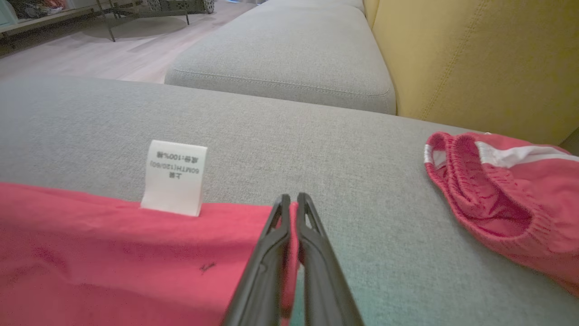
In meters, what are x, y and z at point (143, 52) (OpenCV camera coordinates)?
(-0.987, -0.747, 1.491)

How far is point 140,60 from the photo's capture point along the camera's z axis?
4.551ft

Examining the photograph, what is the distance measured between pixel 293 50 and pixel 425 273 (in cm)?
53.5

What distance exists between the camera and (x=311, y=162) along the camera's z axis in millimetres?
223

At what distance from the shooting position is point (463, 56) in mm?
359

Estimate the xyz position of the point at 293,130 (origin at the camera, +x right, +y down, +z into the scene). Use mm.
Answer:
(5, -38, 268)

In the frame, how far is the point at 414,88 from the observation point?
0.455 m

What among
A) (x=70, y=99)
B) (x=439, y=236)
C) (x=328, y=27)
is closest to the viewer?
(x=439, y=236)

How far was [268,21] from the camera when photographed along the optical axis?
2.445ft

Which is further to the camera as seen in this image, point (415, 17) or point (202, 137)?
point (415, 17)

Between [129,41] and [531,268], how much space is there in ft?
7.439

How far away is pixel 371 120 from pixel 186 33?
2089 mm

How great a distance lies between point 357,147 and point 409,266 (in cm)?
12.9

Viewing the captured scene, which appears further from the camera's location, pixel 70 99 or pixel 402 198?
pixel 70 99

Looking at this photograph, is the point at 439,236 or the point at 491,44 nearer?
the point at 439,236

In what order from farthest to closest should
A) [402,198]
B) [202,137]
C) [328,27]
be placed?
1. [328,27]
2. [202,137]
3. [402,198]

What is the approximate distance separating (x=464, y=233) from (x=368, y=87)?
1.241 ft

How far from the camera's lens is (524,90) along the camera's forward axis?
351 mm

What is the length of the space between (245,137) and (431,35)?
421mm

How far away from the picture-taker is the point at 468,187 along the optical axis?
0.182 m

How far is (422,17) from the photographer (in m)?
0.477

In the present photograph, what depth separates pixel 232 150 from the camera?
0.754ft

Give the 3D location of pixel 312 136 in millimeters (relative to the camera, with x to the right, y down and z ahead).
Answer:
(27, -30, 261)
